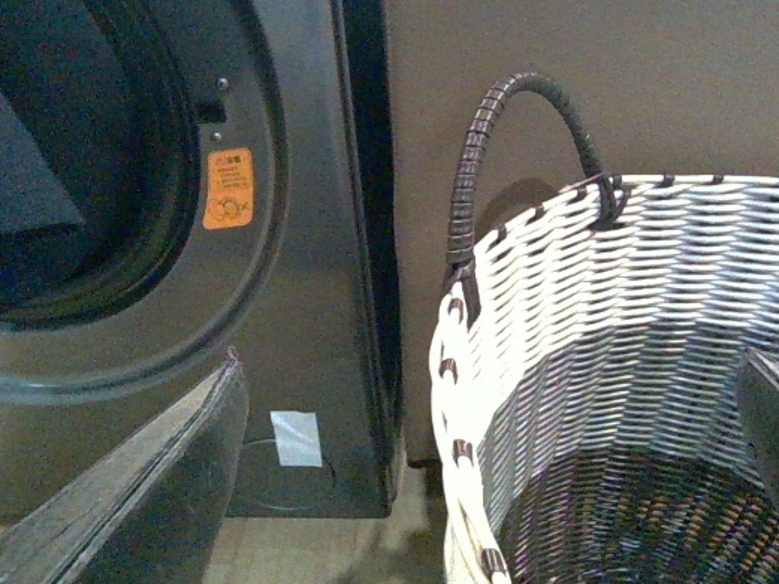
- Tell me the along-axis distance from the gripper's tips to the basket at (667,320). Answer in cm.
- ~27 centimetres
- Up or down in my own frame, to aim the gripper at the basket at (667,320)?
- Down
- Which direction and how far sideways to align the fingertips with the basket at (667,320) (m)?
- Right 0.17 metres
